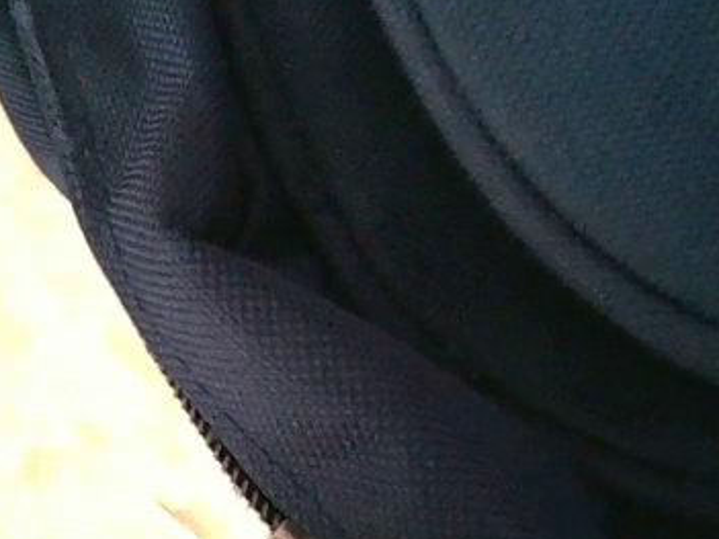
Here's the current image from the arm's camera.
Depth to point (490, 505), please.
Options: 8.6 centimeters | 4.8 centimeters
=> 8.6 centimeters
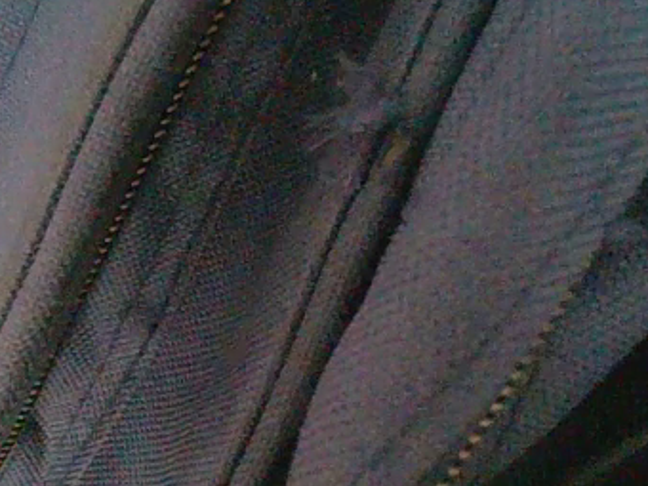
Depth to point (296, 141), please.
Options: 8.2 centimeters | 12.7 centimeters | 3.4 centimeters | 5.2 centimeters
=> 12.7 centimeters
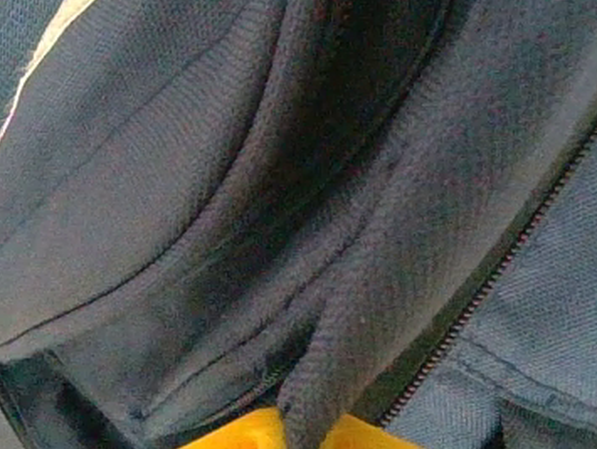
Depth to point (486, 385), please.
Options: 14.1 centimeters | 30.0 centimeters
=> 14.1 centimeters
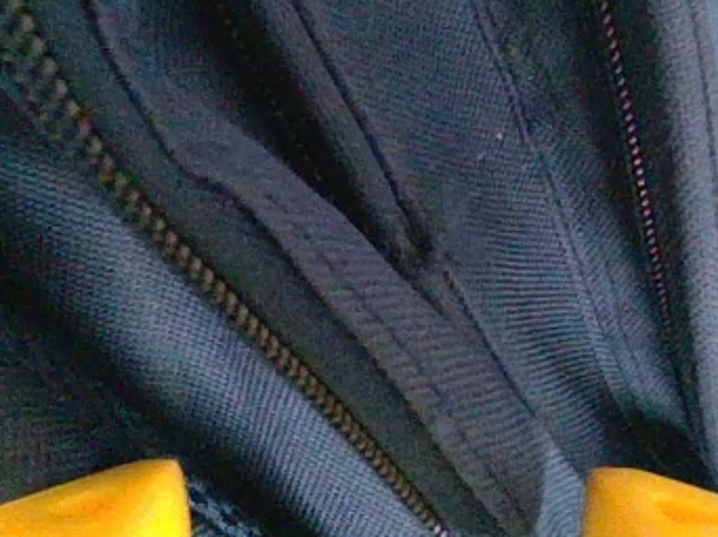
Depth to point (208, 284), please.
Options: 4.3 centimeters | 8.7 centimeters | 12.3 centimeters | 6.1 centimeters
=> 8.7 centimeters
